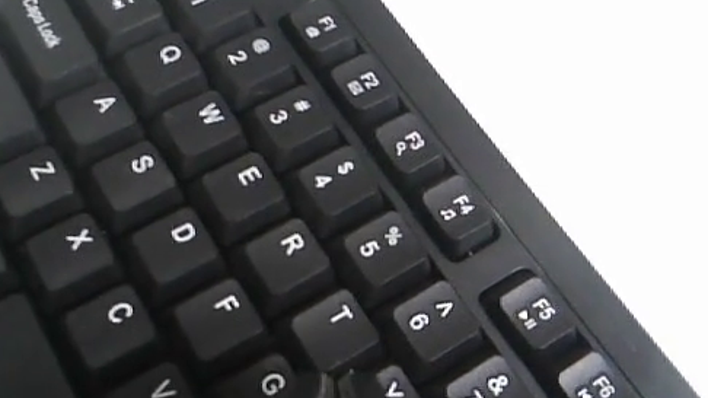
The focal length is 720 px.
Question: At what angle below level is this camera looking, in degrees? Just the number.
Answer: 61

